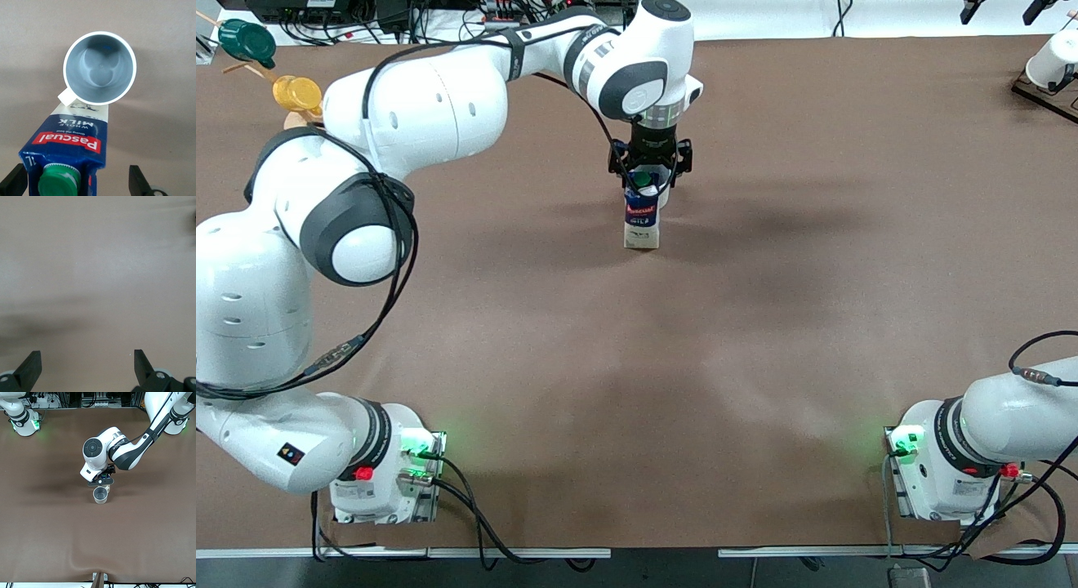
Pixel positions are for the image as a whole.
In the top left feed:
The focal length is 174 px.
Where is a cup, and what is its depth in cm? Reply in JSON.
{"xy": [99, 66], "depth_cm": 27.7}
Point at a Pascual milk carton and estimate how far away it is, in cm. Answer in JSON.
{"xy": [68, 156], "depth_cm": 12.2}
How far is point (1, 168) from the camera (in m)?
0.367
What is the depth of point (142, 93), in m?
0.287
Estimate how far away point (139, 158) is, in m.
0.323
